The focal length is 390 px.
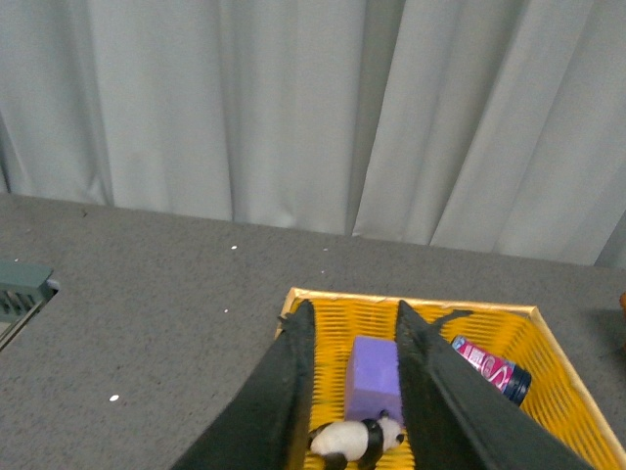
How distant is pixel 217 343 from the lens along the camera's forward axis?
44.7 centimetres

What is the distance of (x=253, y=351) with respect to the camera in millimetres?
441

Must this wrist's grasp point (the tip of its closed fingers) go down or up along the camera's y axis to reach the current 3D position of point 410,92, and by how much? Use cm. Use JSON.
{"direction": "up", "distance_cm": 20.2}

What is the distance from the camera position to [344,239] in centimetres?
62.4

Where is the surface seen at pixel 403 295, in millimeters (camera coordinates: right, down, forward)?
(124, 74, 532)

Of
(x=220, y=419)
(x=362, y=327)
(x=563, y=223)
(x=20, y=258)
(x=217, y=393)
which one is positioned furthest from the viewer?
(x=563, y=223)

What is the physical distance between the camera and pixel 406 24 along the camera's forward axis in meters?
0.438

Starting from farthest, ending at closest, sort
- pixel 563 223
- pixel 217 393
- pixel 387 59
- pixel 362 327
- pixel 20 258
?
pixel 563 223, pixel 20 258, pixel 387 59, pixel 362 327, pixel 217 393

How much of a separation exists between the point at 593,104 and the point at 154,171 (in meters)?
0.610

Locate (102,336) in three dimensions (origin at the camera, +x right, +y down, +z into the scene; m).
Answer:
(-0.240, 0.109, 0.442)

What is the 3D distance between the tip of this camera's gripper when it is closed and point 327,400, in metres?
0.324

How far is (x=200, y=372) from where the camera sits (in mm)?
414

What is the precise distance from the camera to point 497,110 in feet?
1.582

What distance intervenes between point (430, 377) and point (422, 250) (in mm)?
564

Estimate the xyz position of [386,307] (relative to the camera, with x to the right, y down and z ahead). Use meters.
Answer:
(0.083, 0.075, 0.435)

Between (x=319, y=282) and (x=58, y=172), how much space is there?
455 millimetres

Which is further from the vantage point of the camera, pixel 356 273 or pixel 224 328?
pixel 356 273

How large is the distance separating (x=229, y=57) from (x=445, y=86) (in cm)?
27.9

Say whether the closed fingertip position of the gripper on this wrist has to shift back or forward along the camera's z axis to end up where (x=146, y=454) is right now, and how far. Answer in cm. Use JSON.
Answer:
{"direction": "forward", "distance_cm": 24.3}

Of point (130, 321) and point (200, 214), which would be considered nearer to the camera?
point (130, 321)

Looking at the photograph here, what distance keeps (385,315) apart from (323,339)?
75 millimetres

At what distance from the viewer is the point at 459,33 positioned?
0.455 meters

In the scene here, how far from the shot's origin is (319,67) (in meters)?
0.479

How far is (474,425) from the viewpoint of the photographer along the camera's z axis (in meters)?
0.061

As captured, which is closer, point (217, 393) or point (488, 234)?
point (217, 393)

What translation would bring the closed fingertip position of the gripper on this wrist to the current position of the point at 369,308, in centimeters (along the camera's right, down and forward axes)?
(5.3, 5.7, 33.4)

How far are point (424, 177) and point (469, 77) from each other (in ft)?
0.467
